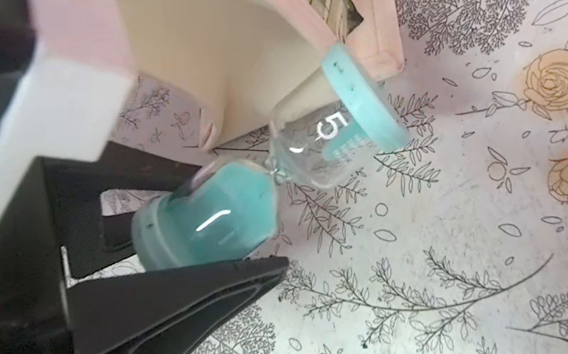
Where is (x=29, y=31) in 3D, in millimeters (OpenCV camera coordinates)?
(-42, -24, 90)

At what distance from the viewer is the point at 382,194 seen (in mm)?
222

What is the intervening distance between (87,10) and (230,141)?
0.632ft

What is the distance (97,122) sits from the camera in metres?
0.102

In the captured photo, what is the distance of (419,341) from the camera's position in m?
0.196

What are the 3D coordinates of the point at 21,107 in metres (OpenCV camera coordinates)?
(-0.045, -0.012, 0.095)

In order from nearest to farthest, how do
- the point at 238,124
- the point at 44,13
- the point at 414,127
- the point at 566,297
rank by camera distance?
the point at 44,13 → the point at 566,297 → the point at 414,127 → the point at 238,124

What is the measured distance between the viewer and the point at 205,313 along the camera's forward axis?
0.173 metres

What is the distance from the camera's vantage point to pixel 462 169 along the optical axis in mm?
199

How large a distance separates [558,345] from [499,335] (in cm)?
2.1

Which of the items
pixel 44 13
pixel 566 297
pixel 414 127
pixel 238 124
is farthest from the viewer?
pixel 238 124

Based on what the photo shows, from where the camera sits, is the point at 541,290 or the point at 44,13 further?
the point at 541,290

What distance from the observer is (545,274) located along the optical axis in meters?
0.170

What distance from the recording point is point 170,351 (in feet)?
0.551

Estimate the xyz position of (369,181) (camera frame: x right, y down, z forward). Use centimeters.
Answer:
(4.2, 0.2, 22.8)

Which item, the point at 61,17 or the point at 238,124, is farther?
the point at 238,124

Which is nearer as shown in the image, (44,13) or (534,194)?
(44,13)

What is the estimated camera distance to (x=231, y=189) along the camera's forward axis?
16.9cm

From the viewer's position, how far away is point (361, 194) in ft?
0.752

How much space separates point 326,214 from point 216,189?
0.273 ft

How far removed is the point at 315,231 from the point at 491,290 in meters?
0.090

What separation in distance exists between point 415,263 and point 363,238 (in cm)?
2.8

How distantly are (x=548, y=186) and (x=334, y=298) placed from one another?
106mm
